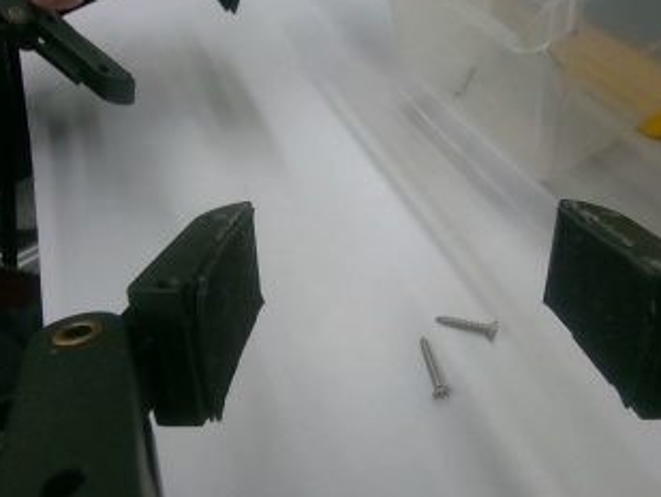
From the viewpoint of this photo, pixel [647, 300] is 2.8 inches away.
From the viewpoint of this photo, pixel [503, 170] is 8.6 inches away.
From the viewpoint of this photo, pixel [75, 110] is 13.6 inches away.
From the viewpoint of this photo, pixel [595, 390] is 6.1 inches away.
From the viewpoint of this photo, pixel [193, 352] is 2.9 inches away.
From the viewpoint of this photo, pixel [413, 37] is 9.2 inches away.
